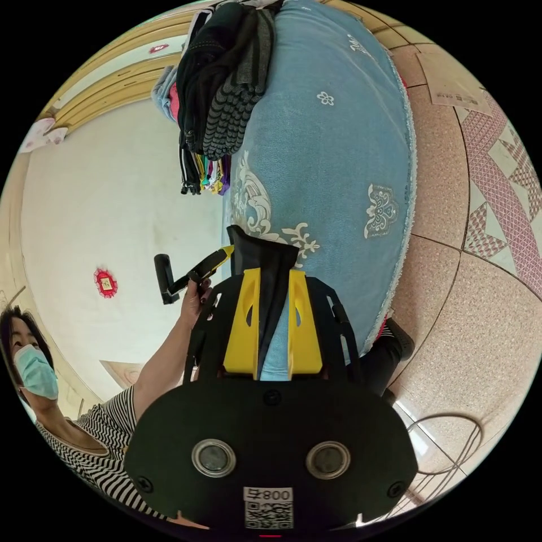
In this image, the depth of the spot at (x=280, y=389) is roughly 2 inches.
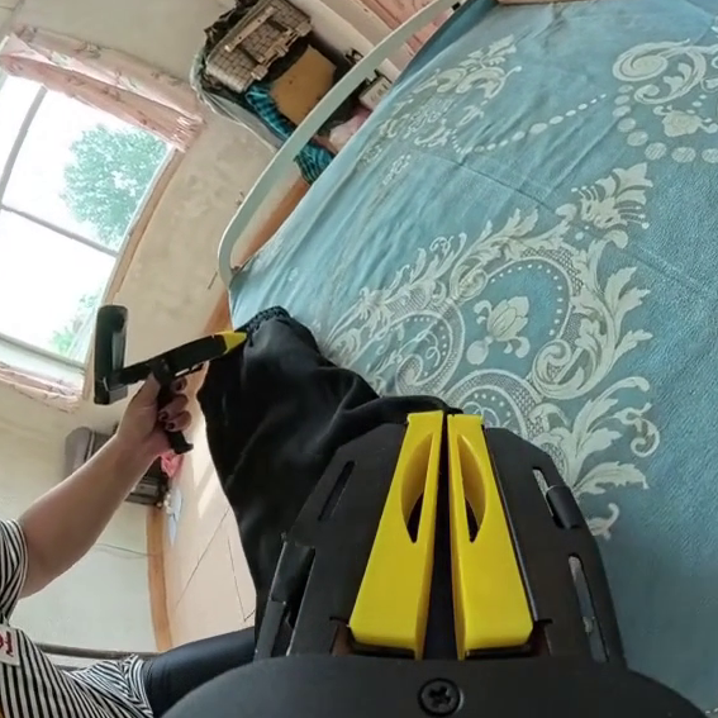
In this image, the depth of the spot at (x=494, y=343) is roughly 9 inches.
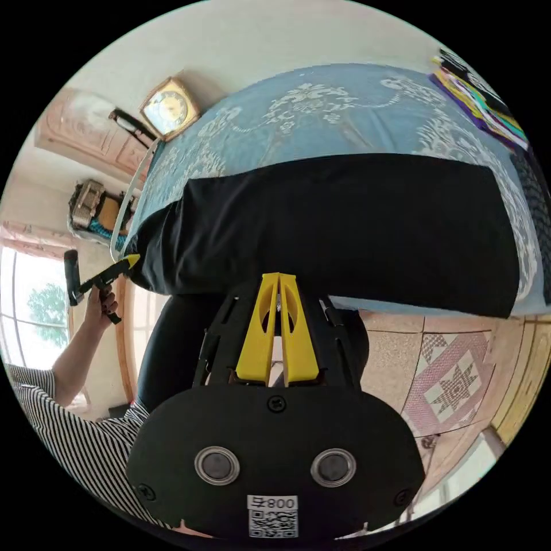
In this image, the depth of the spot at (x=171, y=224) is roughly 15 inches.
